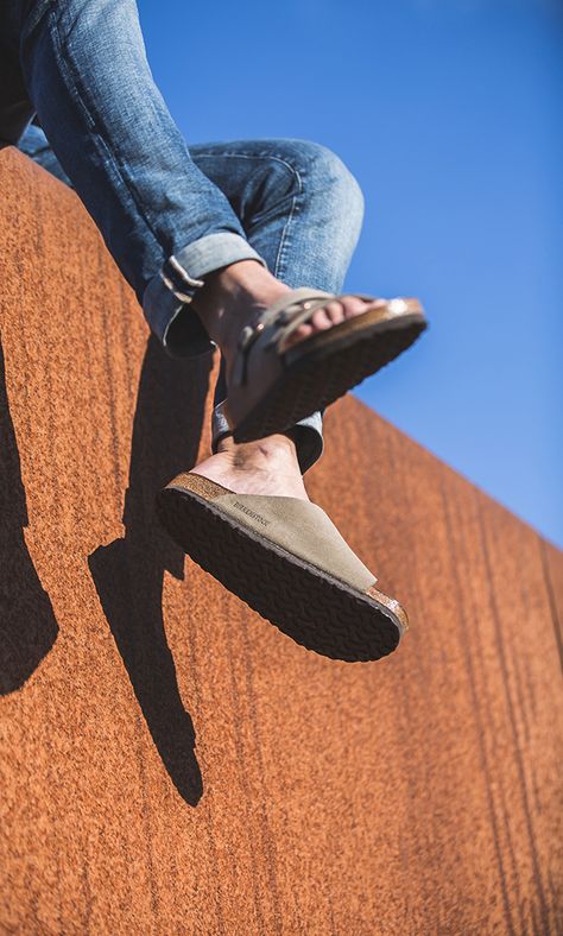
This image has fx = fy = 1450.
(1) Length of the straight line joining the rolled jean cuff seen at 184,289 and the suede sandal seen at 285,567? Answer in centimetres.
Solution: roughly 28.5 centimetres
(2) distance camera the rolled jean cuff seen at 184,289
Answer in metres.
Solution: roughly 1.339 metres
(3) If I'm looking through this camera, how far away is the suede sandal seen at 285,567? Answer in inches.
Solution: roughly 55.3 inches
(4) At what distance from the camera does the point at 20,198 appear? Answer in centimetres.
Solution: roughly 170.6 centimetres
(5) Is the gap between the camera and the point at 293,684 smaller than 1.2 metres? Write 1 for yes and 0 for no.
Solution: 0
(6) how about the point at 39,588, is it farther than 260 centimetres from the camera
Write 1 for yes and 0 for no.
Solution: 0
